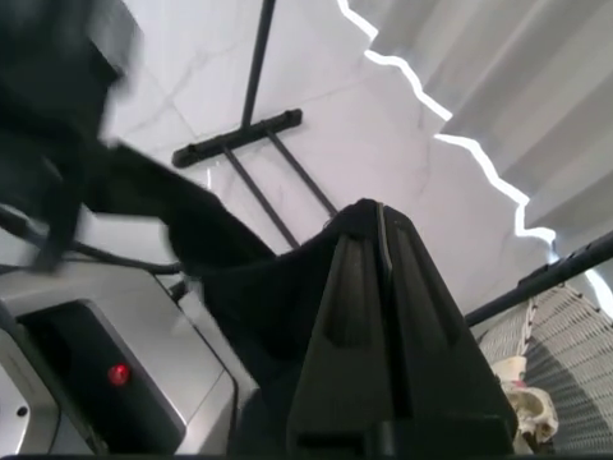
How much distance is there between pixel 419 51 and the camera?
144.0 centimetres

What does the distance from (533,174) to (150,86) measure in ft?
3.919

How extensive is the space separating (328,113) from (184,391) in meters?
0.957

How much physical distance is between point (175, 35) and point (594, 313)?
1305 mm

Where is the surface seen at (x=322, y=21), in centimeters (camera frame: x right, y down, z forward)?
(6.1, -76.3, 149.9)

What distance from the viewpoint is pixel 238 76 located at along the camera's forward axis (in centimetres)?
127.0

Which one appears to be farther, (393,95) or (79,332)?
(393,95)

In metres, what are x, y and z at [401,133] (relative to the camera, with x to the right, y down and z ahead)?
(0.320, -0.323, 1.359)

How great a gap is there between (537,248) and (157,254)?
114.2 cm

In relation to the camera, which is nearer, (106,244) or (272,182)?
(106,244)

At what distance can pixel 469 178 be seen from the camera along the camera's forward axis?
135.0cm

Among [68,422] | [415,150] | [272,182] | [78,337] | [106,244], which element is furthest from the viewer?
[415,150]

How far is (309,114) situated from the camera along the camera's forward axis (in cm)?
128.9

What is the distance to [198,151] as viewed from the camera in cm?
108.4

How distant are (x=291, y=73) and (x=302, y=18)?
278 millimetres

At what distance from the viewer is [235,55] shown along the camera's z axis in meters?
1.302

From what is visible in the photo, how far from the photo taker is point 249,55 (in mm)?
1319

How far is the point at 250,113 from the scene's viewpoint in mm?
1080

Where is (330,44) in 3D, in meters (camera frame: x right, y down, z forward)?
(0.086, -0.660, 1.456)

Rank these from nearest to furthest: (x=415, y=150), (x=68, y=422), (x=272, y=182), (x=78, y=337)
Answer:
(x=68, y=422) < (x=78, y=337) < (x=272, y=182) < (x=415, y=150)

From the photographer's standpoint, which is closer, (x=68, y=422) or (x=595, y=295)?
(x=68, y=422)

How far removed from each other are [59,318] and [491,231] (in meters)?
1.156

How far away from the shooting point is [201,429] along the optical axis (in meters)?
0.603
